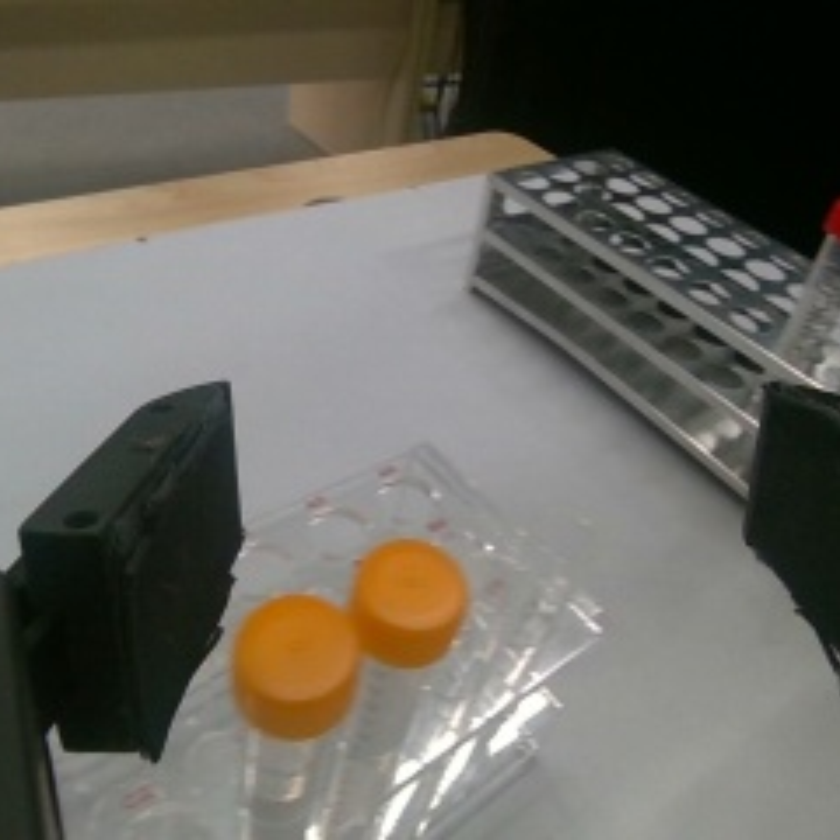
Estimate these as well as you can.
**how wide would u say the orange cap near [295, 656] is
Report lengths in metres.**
Looks like 0.019 metres.

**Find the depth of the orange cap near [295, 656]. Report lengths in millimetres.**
About 119 millimetres.

